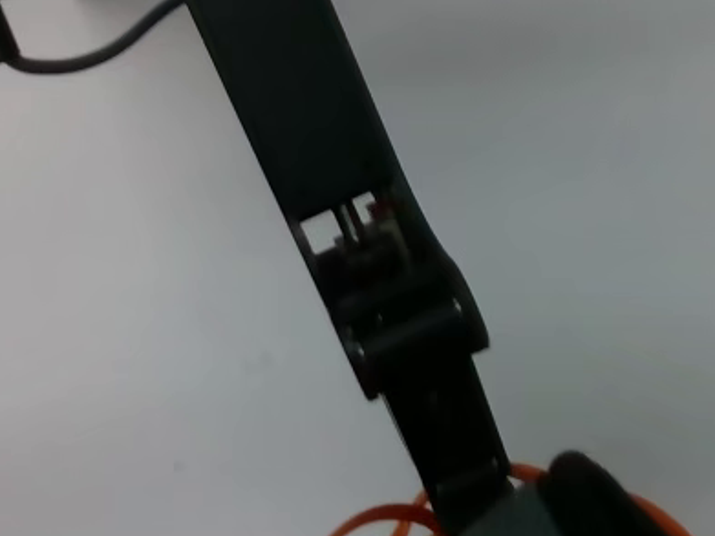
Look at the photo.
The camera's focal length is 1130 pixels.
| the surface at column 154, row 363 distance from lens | 37.8 cm |
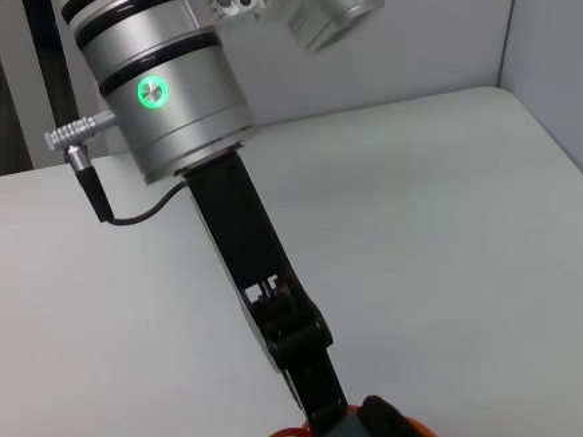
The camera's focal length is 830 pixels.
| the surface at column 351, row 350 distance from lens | 49.8 cm |
